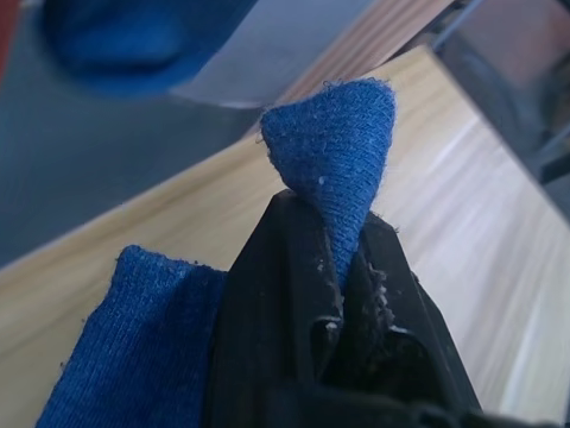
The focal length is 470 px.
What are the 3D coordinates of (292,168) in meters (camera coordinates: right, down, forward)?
(0.001, -0.008, 0.080)

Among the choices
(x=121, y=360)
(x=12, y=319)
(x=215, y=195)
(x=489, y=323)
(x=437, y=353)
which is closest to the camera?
(x=437, y=353)

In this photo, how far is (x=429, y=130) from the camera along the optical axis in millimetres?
361

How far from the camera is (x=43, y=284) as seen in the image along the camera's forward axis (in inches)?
6.37

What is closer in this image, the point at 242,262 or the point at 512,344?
the point at 242,262

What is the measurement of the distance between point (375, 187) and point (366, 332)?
2.4 centimetres

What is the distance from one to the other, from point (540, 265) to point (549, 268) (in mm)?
13

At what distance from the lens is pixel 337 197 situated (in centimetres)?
7.4

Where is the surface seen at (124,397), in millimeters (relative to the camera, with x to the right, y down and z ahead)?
(-29, 33, 85)

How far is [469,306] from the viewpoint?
0.962ft

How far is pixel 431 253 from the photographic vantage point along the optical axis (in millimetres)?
294

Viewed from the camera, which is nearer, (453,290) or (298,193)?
(298,193)

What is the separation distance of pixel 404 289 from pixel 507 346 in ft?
0.896

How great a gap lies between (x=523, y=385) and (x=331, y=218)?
0.280 metres

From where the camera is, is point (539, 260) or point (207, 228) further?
point (539, 260)

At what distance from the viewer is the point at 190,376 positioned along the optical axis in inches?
3.35

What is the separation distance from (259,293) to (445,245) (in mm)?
263

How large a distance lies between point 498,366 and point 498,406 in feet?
0.074

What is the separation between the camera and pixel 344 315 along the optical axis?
69 mm

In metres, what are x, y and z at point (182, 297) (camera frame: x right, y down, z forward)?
(-0.020, 0.016, 0.090)

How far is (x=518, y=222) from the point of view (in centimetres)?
38.7

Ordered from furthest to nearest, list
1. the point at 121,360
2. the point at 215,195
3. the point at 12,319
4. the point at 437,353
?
the point at 215,195, the point at 12,319, the point at 121,360, the point at 437,353

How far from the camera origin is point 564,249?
42.3 centimetres
